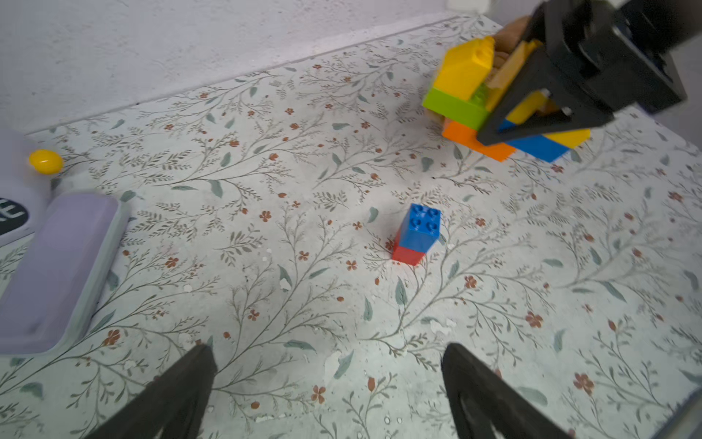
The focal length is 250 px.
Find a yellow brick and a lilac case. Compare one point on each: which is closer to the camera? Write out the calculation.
Yellow brick: pixel (466, 66), depth ≈ 18.7 cm
Lilac case: pixel (49, 297), depth ≈ 24.3 cm
Depths: 18.7 < 24.3
Closer to the camera: yellow brick
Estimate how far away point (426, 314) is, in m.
0.276
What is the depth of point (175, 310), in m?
0.279
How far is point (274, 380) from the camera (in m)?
0.247
